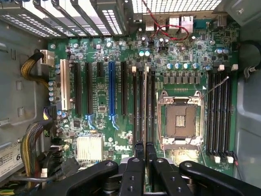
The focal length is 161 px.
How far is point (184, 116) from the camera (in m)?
0.27
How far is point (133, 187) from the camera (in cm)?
7.6
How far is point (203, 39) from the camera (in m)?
0.26
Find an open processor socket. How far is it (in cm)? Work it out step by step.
Position in the image: (179, 120)
Edges: (180, 96), (180, 147)
Span in the image = 147 − 96 = 51 px
Real span ≈ 8.6 cm
Distance = focal length × real span / span in the image = 161 × 8.6 / 51 = 27.1 cm
